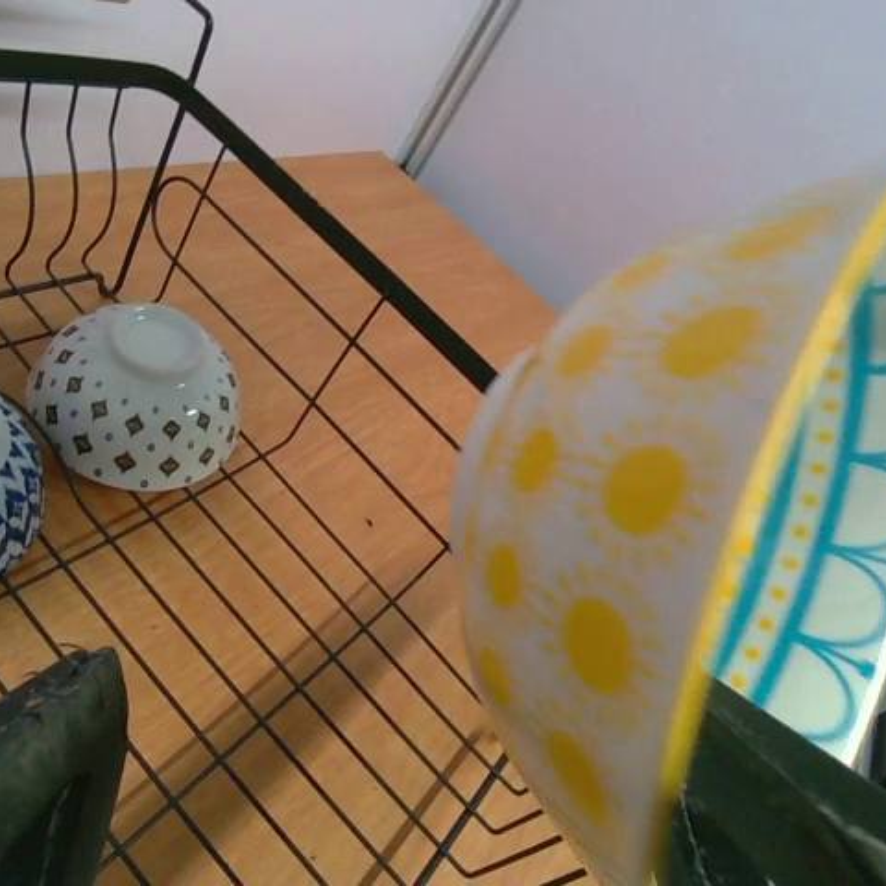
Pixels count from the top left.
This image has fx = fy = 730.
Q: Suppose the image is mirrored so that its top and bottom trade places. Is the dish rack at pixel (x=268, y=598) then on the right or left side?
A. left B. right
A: A.
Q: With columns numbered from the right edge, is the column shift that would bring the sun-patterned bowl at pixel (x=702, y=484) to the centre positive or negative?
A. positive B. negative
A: A.
